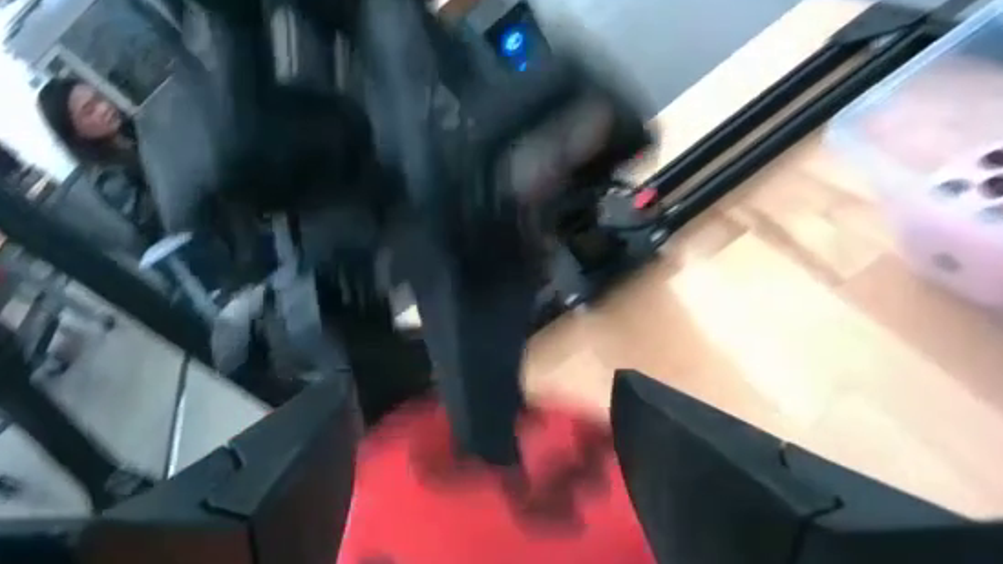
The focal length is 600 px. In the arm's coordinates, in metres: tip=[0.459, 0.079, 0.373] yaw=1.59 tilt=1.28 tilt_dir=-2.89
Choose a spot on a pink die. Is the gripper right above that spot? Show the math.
Pink die: pixel (956, 218)
Spot straight below the gripper: below the image
Error right in the image ≈ 0.172 m
Error up in the image ≈ 0.238 m
Image right, in the arm's axes = (cos(yaw), sin(yaw)) = (cos(1.59), sin(1.59)) = (-0.019, 1.000)
Image up, in the arm's axes = (-sin(yaw), cos(yaw)) = (-1.000, -0.019)
Move = error right × image right + error up × image up = 0.172 × (-0.019, 1.000) + 0.238 × (-1.000, -0.019) = (-0.241, 0.167) m
Target = tip + move = (0.459, 0.079) + (-0.241, 0.167) = (0.218, 0.246) m
Length of the move = √((-0.241)² + 0.167²) = 0.293 m
Lined up (within 0.02 m)? 0.293 ≥ 0.02, so no
